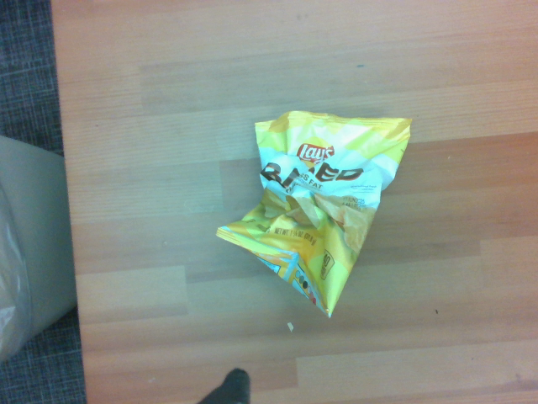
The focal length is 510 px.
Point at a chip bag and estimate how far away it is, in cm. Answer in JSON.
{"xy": [329, 164], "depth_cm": 38.8}
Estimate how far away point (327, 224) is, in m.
0.379
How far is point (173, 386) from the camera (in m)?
0.429
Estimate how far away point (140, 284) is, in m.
0.426
